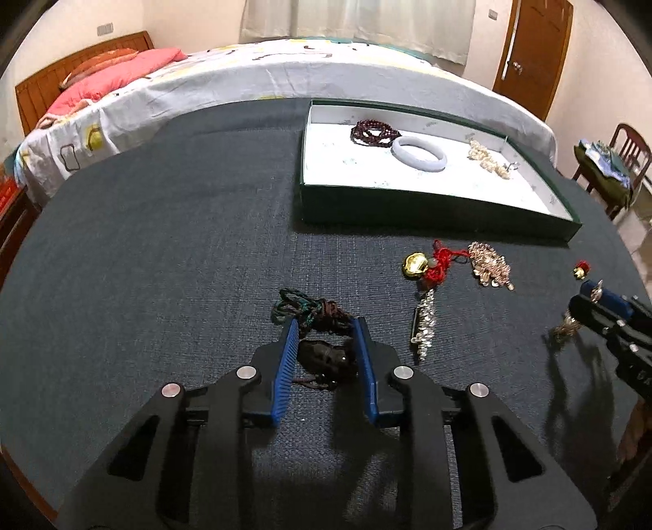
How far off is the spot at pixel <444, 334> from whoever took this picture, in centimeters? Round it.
14
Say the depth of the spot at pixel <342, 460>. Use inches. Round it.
4
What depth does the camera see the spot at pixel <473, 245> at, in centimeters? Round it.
18
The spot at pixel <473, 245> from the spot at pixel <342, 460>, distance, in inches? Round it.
7
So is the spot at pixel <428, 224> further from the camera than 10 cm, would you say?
yep
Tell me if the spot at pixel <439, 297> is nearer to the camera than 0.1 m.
nope
